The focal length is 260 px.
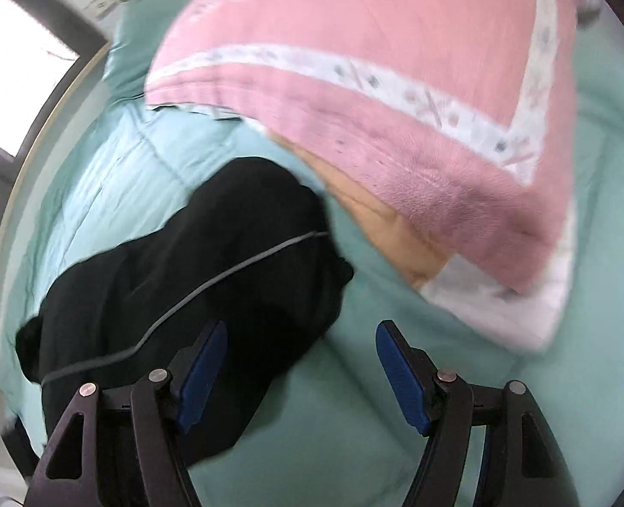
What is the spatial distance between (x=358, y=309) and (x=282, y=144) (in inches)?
5.89

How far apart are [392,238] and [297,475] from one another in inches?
6.98

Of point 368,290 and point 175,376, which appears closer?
point 175,376

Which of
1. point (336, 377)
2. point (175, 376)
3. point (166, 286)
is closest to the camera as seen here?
point (175, 376)

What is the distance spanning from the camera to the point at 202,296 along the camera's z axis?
0.419ft

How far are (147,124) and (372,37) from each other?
0.502m

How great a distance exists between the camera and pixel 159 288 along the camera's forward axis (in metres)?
0.130

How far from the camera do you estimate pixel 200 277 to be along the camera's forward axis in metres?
0.131

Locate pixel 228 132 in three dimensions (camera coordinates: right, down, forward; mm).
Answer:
(-94, -139, 270)

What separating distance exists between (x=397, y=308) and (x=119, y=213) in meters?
0.421

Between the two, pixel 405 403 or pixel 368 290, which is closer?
pixel 405 403

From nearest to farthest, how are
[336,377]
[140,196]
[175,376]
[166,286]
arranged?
1. [175,376]
2. [166,286]
3. [336,377]
4. [140,196]

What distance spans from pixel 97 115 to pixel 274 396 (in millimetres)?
883

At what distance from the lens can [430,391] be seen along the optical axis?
0.065 metres

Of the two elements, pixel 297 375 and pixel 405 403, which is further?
pixel 297 375

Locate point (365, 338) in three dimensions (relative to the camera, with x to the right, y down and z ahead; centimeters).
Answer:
(3.4, 5.4, 16.0)

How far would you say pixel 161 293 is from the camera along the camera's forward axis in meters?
0.129

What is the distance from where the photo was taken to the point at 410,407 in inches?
2.71

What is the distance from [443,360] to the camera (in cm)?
13.4

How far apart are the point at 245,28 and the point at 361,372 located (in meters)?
0.270

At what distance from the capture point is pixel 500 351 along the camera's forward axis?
120 millimetres

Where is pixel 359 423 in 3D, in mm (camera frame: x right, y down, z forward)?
(31, 108, 142)

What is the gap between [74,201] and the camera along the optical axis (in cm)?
50.5
